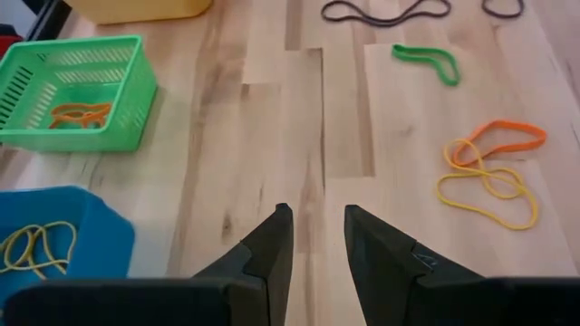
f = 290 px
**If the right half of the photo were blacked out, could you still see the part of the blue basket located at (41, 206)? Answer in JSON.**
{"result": "yes"}

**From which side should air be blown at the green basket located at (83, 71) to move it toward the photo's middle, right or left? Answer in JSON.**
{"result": "left"}

